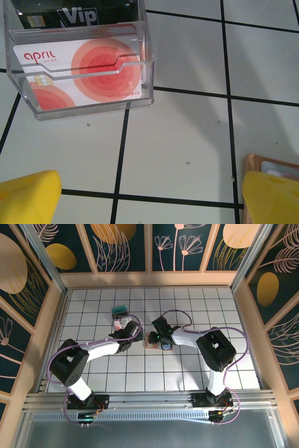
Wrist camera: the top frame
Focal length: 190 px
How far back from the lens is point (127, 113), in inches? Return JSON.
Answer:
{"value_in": 6.7}
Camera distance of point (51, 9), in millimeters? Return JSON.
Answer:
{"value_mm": 140}
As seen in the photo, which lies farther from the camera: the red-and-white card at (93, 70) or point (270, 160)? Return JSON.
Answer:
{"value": "point (270, 160)"}
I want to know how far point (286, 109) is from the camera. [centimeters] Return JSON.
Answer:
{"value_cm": 18.7}
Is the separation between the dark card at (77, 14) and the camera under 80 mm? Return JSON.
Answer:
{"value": false}
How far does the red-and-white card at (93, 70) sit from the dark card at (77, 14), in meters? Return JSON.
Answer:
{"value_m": 0.049}
